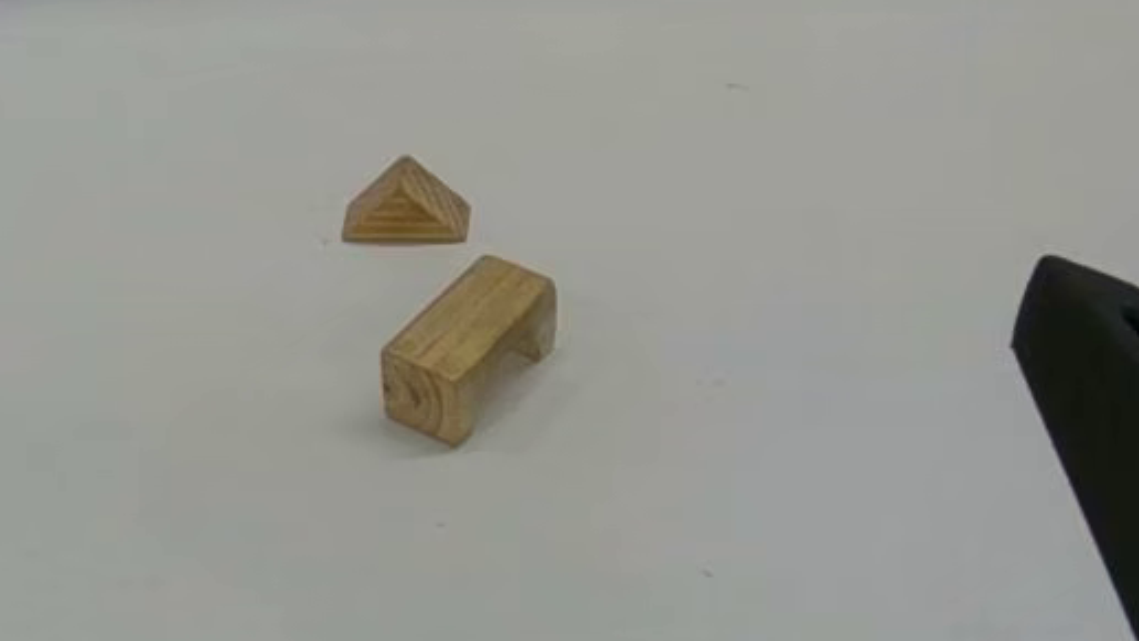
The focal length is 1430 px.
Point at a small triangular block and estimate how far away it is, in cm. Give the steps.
Location: (404, 212)
Opposite edges: (353, 200), (463, 200)
Apparent span = 463 - 353 = 110 px
Real span ≈ 4.2 cm
Depth = focal length × real span / apparent span = 1430 × 4.2 / 110 = 54.6 cm
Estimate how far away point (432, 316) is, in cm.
45.8
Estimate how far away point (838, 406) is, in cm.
46.1
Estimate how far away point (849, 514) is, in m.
0.426
